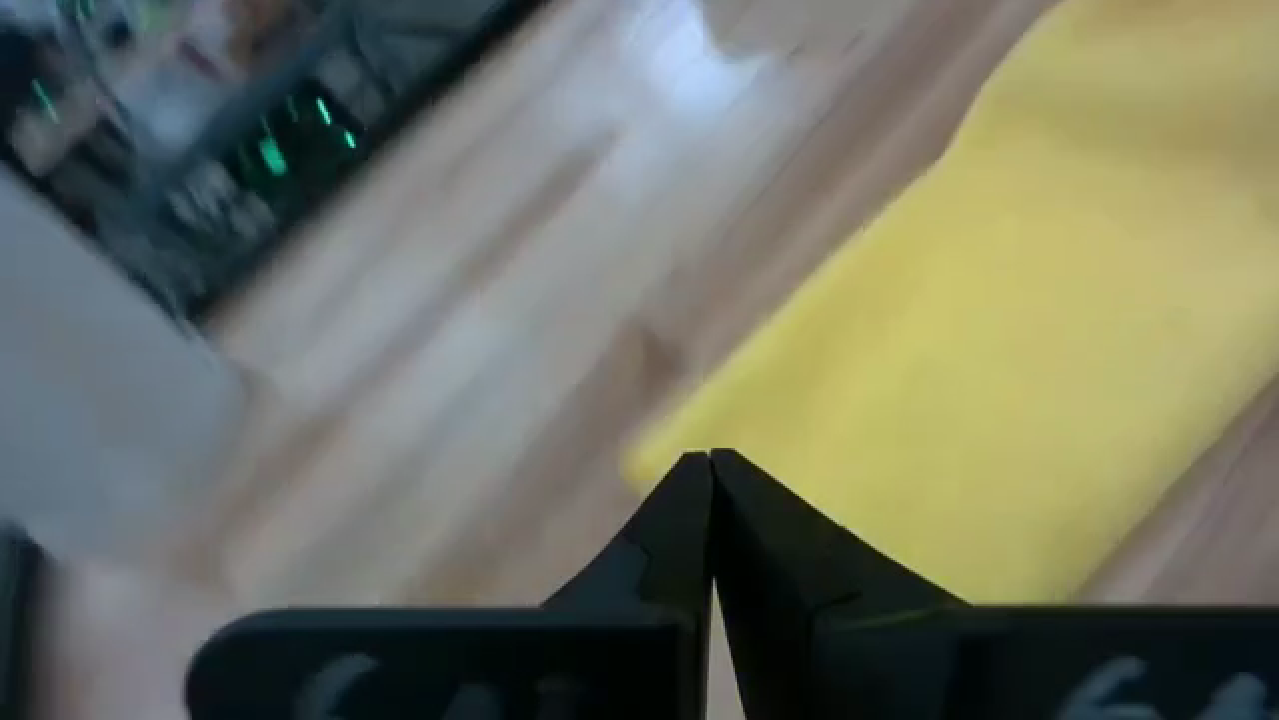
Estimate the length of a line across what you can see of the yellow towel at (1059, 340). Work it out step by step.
Real size ≈ 9.6 cm
Edges: (906, 194), (1188, 463)
Size in pixels = √((1188 − 906)² + (463 − 194)²) = 390 px
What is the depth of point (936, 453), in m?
0.144
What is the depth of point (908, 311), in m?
0.166
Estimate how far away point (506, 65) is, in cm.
46.9
